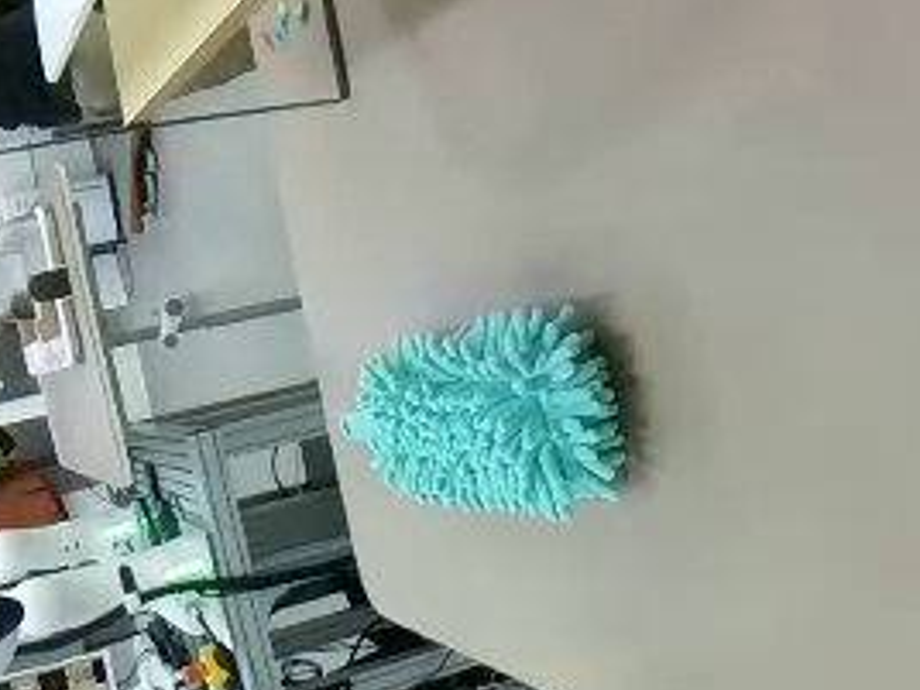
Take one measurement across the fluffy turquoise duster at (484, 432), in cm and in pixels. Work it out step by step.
Actual size ≈ 11.1 cm
Edges: (484, 317), (484, 509)
Size in the image = 509 − 317 = 192 px
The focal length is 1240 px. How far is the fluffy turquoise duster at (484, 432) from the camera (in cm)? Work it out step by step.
Depth = focal length × actual size / size in the image = 1240 × 11.1 / 192 = 71.7 cm
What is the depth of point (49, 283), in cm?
215.5
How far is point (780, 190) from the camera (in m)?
0.48
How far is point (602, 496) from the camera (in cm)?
63.1
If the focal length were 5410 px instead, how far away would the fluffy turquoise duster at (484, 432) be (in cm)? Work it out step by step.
Depth = focal length × actual size / size in the image = 5410 × 11.1 / 192 = 312.8 cm
